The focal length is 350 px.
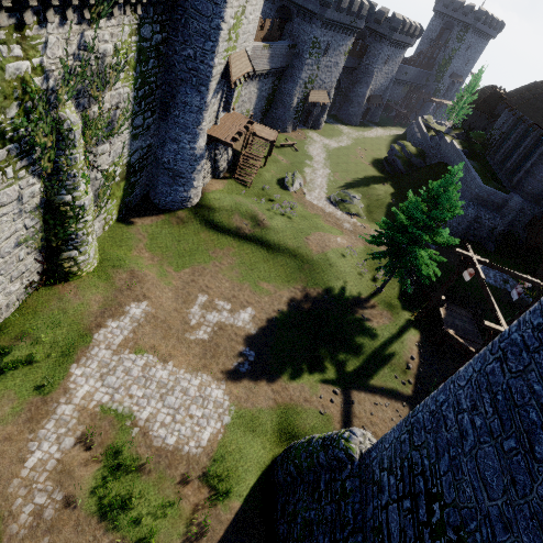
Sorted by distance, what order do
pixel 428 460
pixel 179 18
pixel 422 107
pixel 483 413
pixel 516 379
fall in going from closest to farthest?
pixel 516 379
pixel 483 413
pixel 428 460
pixel 179 18
pixel 422 107

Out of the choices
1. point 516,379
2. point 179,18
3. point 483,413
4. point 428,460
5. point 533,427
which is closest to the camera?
point 533,427

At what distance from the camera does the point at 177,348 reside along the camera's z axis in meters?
19.1

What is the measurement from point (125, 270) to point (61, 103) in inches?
389

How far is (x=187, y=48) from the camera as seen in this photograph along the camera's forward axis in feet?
67.4

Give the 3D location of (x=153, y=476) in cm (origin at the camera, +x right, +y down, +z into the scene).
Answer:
(-448, 780, 1464)

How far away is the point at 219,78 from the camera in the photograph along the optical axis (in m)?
22.9

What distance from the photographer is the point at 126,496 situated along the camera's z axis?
13.9m

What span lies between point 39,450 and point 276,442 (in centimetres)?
945

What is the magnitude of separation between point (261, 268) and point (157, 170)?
33.9ft

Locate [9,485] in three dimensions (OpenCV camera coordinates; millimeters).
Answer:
(-8703, 7053, 13072)

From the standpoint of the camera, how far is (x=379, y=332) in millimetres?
23636

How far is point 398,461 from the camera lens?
9.82 m

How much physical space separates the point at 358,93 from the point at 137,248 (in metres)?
49.9

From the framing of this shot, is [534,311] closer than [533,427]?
No

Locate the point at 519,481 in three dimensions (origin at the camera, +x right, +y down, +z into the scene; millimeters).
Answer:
(4277, 3582, 6090)

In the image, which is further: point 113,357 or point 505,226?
point 505,226

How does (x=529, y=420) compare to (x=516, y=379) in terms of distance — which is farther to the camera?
(x=516, y=379)

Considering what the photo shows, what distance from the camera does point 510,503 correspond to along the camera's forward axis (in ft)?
20.1

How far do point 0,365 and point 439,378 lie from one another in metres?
23.5

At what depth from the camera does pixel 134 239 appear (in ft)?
78.5

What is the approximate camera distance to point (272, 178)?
118 feet

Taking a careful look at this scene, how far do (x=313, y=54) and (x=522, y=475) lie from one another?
152 feet
